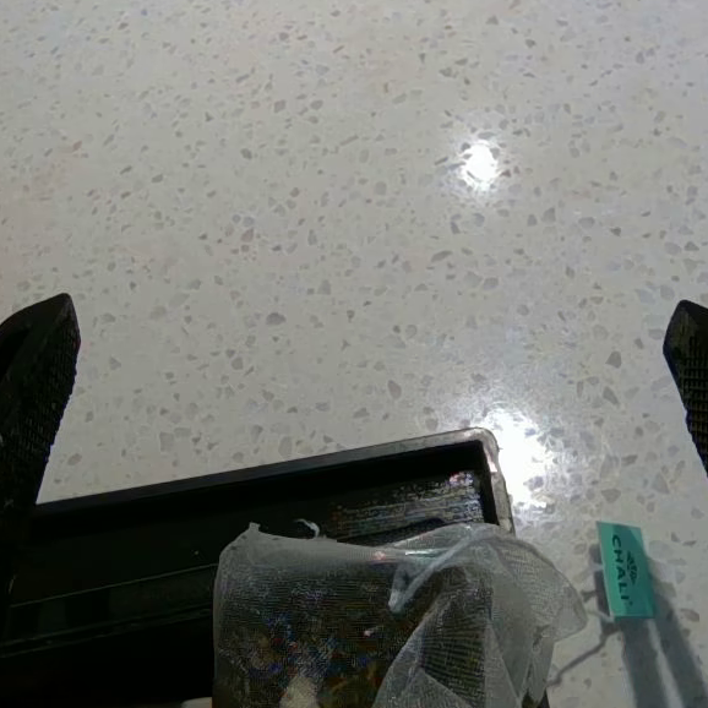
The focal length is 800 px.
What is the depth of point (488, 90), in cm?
24.6
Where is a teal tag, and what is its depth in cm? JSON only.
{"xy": [626, 570], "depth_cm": 18.7}
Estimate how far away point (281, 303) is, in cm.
23.5
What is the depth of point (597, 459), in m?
0.201
